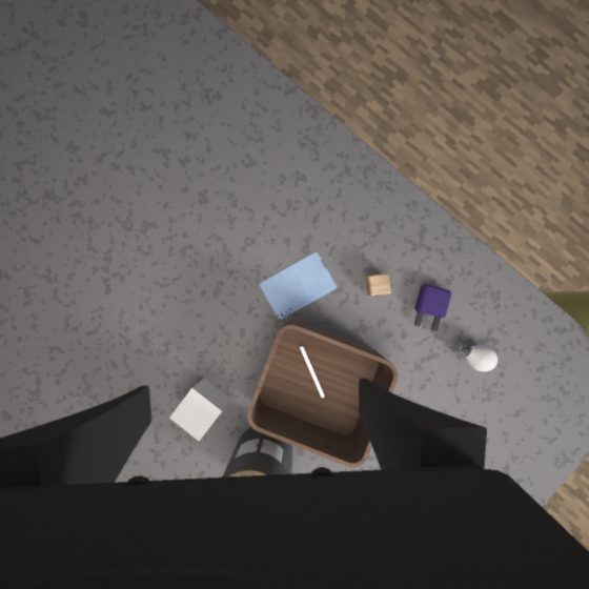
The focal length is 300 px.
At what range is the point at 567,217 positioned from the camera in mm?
1172

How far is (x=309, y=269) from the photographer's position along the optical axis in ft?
1.272

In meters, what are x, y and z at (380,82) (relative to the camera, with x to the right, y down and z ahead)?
(0.341, -0.842, 1.194)

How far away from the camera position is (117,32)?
0.396m

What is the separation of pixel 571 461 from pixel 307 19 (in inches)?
62.07

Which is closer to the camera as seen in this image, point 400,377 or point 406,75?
point 400,377

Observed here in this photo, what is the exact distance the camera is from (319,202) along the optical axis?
38.8cm

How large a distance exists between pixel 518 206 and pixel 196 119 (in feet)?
4.198

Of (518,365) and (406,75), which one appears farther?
(406,75)

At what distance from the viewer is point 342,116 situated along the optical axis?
3.933 ft

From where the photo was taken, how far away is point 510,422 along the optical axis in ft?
1.249

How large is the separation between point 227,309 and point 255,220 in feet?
0.399

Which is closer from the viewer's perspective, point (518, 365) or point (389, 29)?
point (518, 365)

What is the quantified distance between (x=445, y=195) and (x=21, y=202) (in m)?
1.269

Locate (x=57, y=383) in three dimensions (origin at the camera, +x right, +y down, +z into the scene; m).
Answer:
(-0.315, 0.118, 0.399)

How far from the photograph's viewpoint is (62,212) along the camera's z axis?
399 mm

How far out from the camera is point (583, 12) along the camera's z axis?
3.836 feet
